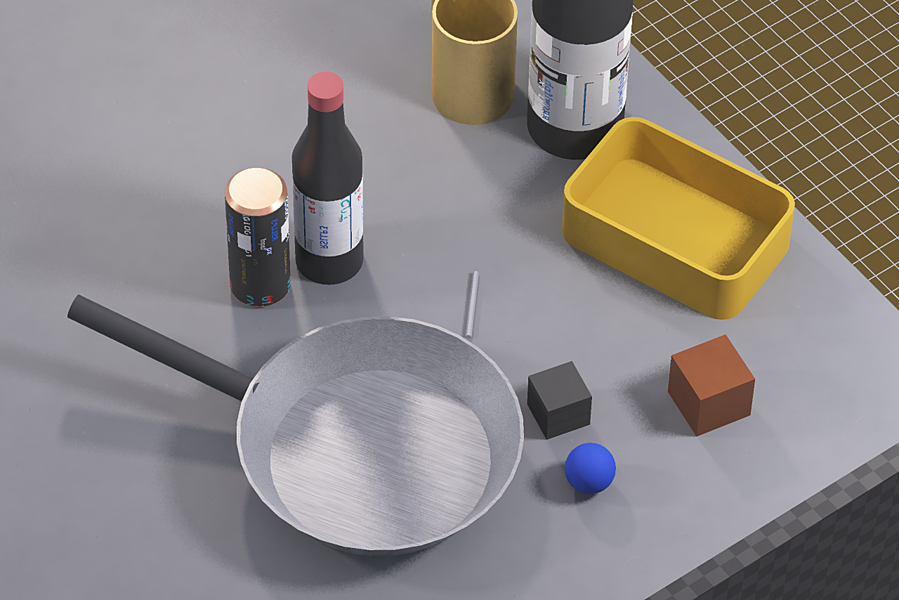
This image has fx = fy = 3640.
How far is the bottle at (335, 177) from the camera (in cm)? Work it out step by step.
True size ≈ 5.9 cm
Opposite edges: (292, 178), (361, 177)
Apparent size = √((361 - 292)² + (178 - 177)²) = 69 px
Distance = focal length · true size / apparent size = 3640 · 5.9 / 69 = 311.2 cm
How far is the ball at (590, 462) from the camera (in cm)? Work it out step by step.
True size ≈ 4.2 cm
Opposite edges: (590, 442), (590, 493)
Apparent size = 493 - 442 = 51 px
Distance = focal length · true size / apparent size = 3640 · 4.2 / 51 = 299.8 cm
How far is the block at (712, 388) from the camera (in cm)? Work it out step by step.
True size ≈ 7.2 cm
Opposite edges: (696, 346), (726, 424)
Apparent size = √((726 - 696)² + (424 - 346)²) = 84 px
Distance = focal length · true size / apparent size = 3640 · 7.2 / 84 = 312.0 cm
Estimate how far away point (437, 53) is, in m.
3.251
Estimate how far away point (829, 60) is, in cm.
437.2
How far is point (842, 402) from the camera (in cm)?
311.3
